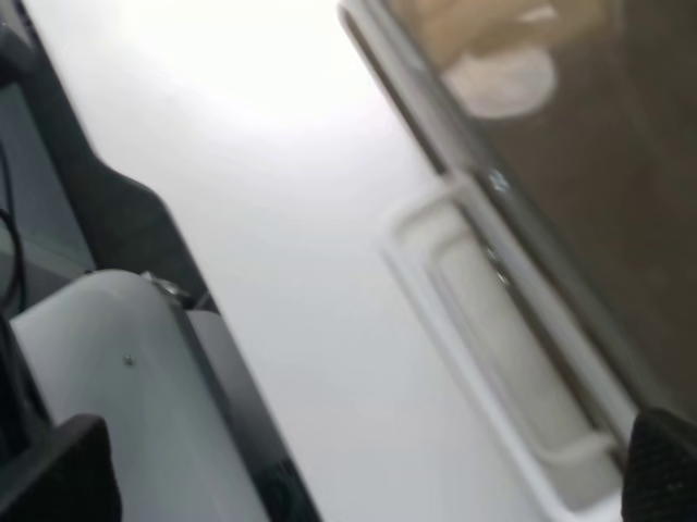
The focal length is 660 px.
Q1. Tell me the distance from the camera to the spot at pixel (467, 442).
A1. About 32.5 cm from the camera.

Q2. Quick check: how far is the spot at pixel (404, 378) from the spot at pixel (652, 434)?
A2. Best guess: 23.8 cm.

Q3. Tell me: the spot at pixel (356, 135) or the spot at pixel (673, 445), which is nearer the camera?
A3. The spot at pixel (673, 445) is nearer the lens.

Q4. How far apart, point to point, are the spot at pixel (456, 209) and the blurred white handle at (490, 360)?
A4. roughly 8.1 cm

